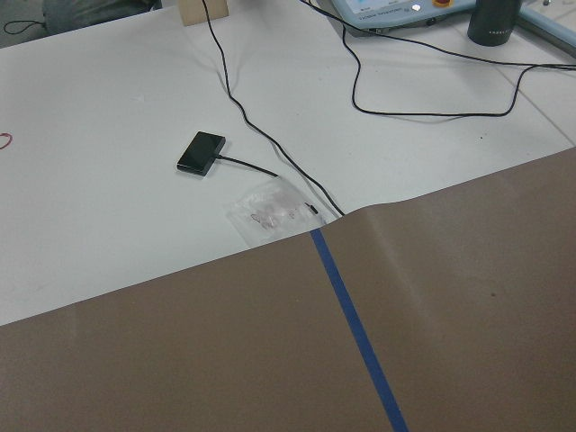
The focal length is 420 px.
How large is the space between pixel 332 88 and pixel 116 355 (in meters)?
0.508

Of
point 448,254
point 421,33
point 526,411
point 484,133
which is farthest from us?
point 421,33

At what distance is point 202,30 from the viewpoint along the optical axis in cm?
80.1

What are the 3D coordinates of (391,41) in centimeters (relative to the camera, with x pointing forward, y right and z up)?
(73.5, 18.1, 31.0)

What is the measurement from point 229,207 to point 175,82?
0.976 ft

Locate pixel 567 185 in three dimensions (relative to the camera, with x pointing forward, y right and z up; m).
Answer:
(0.415, 0.278, 0.032)

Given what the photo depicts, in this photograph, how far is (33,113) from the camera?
27.36 inches

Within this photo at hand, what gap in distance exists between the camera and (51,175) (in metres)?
0.611

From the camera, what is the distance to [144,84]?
0.719 metres

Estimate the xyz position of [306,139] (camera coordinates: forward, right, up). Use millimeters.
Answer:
(617, 27, 116)

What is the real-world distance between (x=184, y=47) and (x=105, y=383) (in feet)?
2.053

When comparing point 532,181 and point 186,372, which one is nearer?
point 186,372

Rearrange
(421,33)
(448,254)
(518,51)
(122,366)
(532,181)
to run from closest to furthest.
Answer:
(122,366) → (448,254) → (532,181) → (518,51) → (421,33)

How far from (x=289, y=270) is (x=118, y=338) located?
0.527ft

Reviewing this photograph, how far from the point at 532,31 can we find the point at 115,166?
2.363 ft

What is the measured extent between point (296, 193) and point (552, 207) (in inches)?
11.36

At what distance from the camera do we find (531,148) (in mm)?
574

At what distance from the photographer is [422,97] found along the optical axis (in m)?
0.650

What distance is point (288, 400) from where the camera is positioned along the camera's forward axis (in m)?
0.322

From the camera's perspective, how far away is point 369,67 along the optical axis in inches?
27.62

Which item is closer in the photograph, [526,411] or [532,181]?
[526,411]

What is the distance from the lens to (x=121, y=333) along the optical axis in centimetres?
36.5
